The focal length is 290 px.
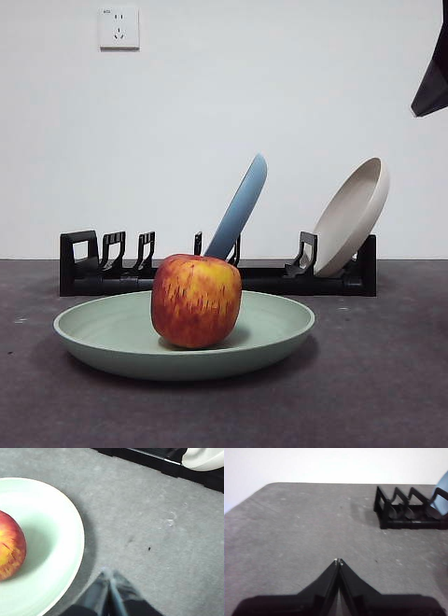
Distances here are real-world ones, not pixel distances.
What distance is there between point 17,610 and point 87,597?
0.227 m

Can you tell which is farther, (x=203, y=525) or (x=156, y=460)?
(x=156, y=460)

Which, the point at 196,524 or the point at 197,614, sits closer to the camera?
the point at 197,614

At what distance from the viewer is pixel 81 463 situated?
0.414 m

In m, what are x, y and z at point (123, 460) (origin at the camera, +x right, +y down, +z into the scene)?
(0.017, -0.104, 0.415)

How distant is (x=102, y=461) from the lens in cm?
41.5

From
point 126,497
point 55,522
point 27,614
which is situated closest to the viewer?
point 27,614

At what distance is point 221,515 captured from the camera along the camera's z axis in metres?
0.362

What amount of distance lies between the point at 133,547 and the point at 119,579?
22.3 cm

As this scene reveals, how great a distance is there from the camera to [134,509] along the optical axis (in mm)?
371

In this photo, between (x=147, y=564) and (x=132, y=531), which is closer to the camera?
(x=147, y=564)

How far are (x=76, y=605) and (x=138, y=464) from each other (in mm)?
340

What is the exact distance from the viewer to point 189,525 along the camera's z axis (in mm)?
355

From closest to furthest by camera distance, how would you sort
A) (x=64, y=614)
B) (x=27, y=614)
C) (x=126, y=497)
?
(x=64, y=614) → (x=27, y=614) → (x=126, y=497)

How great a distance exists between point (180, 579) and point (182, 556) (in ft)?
0.094

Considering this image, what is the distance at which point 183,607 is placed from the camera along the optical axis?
305mm

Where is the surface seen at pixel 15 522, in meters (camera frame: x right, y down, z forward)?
(-0.098, -0.009, 0.293)

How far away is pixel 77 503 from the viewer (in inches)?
14.92

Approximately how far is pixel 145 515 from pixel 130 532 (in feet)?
0.106

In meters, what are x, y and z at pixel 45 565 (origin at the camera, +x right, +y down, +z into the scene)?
(-0.076, 0.038, 0.332)

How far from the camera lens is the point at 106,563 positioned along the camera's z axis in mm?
334

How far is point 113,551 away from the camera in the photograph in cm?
34.2

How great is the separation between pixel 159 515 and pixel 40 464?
0.613ft
